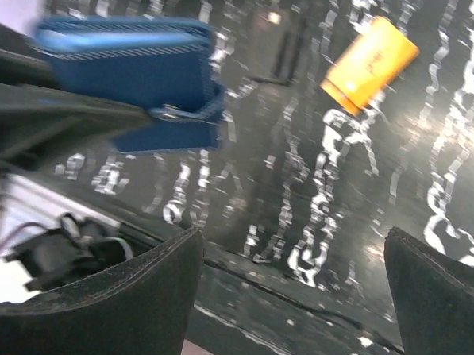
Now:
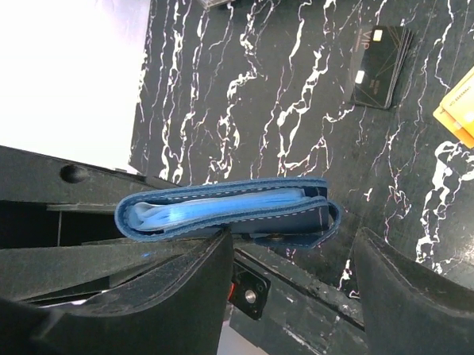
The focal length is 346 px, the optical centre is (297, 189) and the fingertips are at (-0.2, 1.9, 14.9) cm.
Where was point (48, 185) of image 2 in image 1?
out of view
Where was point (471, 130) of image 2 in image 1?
[351, 97]
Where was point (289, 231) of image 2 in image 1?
[182, 105]
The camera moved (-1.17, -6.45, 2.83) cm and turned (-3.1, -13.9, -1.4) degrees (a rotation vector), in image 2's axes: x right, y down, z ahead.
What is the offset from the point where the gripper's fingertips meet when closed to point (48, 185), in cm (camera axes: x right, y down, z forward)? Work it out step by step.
Match in image 1: out of view, so can't triangulate
Depth: about 13.9 cm
Right of the camera: about -10.2 cm
Down from the camera: about -0.2 cm
From the fingertips = (right, down, depth) - fingertips = (-10.2, -0.2, 13.9) - (-0.2, 1.9, 14.9) = (-10.0, -2.1, -1.0) cm
Between the fingers? no
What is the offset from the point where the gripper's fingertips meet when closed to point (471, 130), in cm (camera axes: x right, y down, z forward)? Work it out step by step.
Match in image 1: (351, 97)
Lens distortion: small
Corrected for the turn = (351, 97) rotated by (3.1, 13.9, 1.4) degrees = (447, 72)
Parallax in y = 72 - 130 = -58 px
Pixels from centre = 72 - 189 = -117 px
Depth = (focal length * move down - pixels from centre * move ahead) / parallax = (346 * (-6.45) - (-117) * 2.83) / (-58) = (-2231.7 - (-331.11)) / (-58) = -1900.59 / (-58) = 32.8 cm
Right of the camera = (x - centre x) * depth / focal length = (471 - 297) * 32.8 / 346 = 16.5 cm
Down from the camera = (y - centre y) * depth / focal length = (130 - 189) * 32.8 / 346 = -5.6 cm
From the fingertips = (right, down, depth) - fingertips = (16.5, -5.6, 32.8) - (-0.2, 1.9, 14.9) = (16.7, -7.5, 17.9) cm
Between the fingers? no
